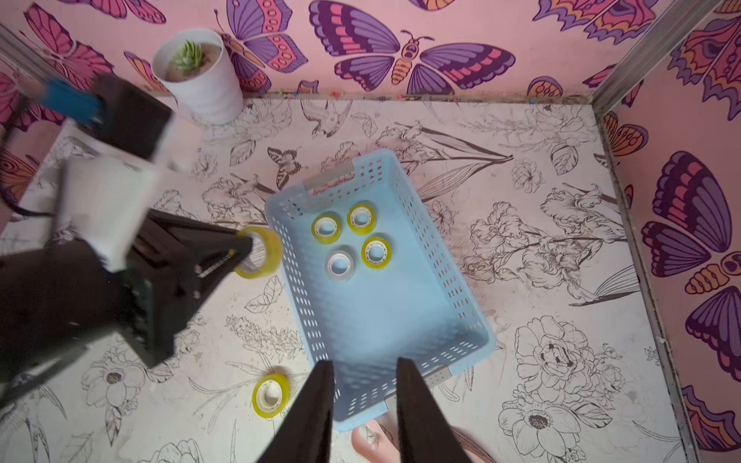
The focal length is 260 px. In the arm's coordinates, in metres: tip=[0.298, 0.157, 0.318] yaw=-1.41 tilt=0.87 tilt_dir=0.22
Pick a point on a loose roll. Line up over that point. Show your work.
Loose roll: at (257, 397)
Going straight down, the gripper lands at: (380, 353)
Gap right in the image: about -0.170 m
Gap up in the image: about -0.054 m
Image right, in the arm's axes = (cos(yaw), sin(yaw)) = (cos(-1.41), sin(-1.41)) = (0.160, -0.987)
Image up, in the arm's axes = (-sin(yaw), cos(yaw)) = (0.987, 0.160)
Move = gap right * image right + gap up * image up = -0.170 * (0.160, -0.987) + (-0.054) * (0.987, 0.160) = (-0.080, 0.159) m
New position = tip + move = (0.298, 0.157) + (-0.080, 0.159) = (0.218, 0.316) m
Length of the move = sqrt((-0.080)^2 + 0.159^2) = 0.178 m
Already lined up (within 0.02 m)? 0.178 >= 0.02, so no
